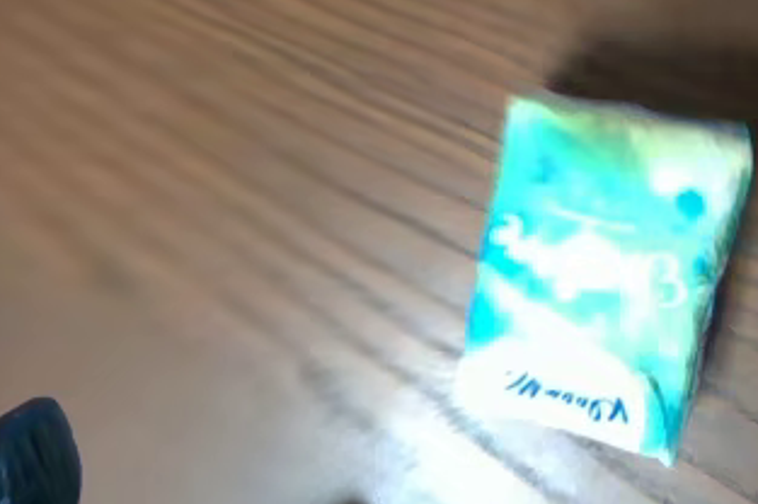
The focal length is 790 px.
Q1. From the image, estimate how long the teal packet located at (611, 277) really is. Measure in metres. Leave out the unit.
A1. 0.073

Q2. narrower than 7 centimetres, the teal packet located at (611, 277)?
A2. Yes.

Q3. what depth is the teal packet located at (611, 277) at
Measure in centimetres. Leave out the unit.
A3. 16.4

